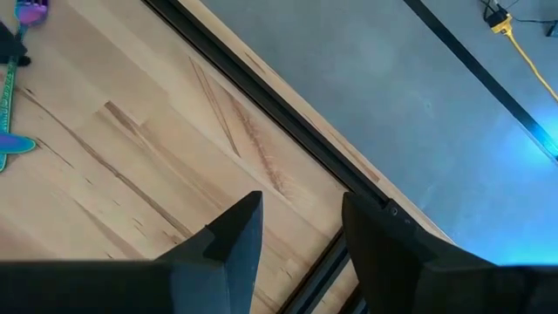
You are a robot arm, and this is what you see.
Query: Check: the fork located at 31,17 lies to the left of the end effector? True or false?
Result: True.
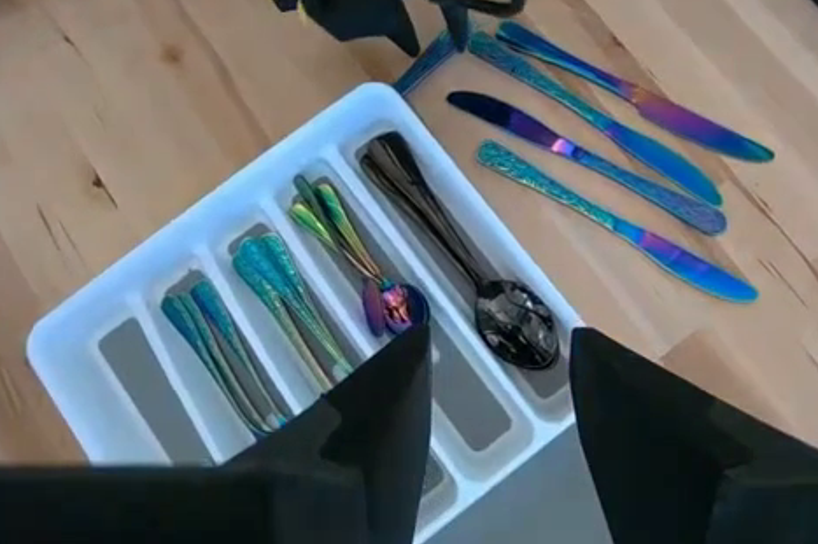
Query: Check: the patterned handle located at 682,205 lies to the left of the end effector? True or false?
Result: False.
